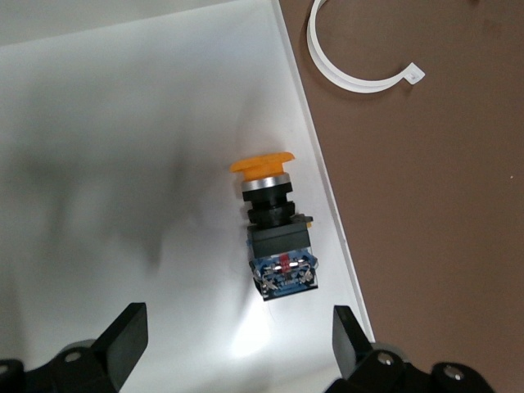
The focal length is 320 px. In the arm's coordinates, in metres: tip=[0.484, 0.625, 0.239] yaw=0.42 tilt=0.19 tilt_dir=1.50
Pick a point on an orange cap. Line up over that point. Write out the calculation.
Orange cap: pixel (259, 167)
Going straight down, the gripper lands at: (240, 288)
Error right in the picture ≈ 0.011 m
Error up in the picture ≈ 0.079 m
Picture right, in the arm's axes = (cos(yaw), sin(yaw)) = (cos(0.42), sin(0.42)) = (0.913, 0.408)
Picture up, in the arm's axes = (-sin(yaw), cos(yaw)) = (-0.408, 0.913)
Move = error right × picture right + error up × picture up = 0.011 × (0.913, 0.408) + 0.079 × (-0.408, 0.913) = (-0.022, 0.077) m
New position = tip + move = (0.484, 0.625) + (-0.022, 0.077) = (0.462, 0.702) m
Distance to move = √((-0.022)² + 0.077²) = 0.080 m
Lined up to begin with (within 0.02 m)? 0.080 ≥ 0.02, so no
